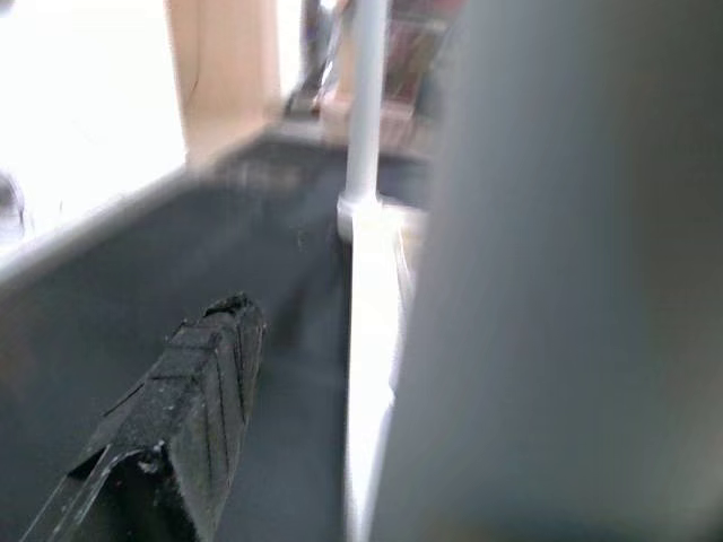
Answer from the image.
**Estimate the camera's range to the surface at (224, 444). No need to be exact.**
The camera is 3 in from the surface at (224, 444).

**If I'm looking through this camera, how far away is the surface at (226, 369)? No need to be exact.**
Estimated at 3 in.

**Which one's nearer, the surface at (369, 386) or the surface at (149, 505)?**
The surface at (149, 505), it seems.

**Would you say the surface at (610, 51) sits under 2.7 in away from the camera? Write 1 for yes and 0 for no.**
1

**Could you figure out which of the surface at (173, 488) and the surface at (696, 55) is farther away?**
The surface at (173, 488) is the more distant one.

